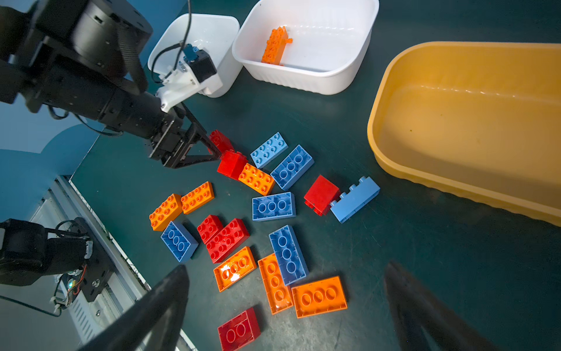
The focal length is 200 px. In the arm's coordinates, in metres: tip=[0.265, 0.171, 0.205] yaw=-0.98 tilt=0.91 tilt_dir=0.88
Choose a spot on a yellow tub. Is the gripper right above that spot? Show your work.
Yellow tub: at (455, 121)
Where the gripper would land: (328, 266)
Gap right in the picture ≈ 0.184 m
Gap up in the picture ≈ 0.170 m
Picture right, in the arm's axes = (cos(yaw), sin(yaw)) = (cos(-0.98), sin(-0.98)) = (0.557, -0.830)
Picture up, in the arm's axes = (-sin(yaw), cos(yaw)) = (0.830, 0.557)
Move = gap right · picture right + gap up · picture up = 0.184 · (0.557, -0.830) + 0.170 · (0.830, 0.557) = (0.244, -0.058) m
Goal = tip + move = (0.265, 0.171) + (0.244, -0.058) = (0.509, 0.113) m
Length of the move = √(0.244² + (-0.058)²) = 0.251 m
Lined up (within 0.02 m)? 0.251 ≥ 0.02, so no
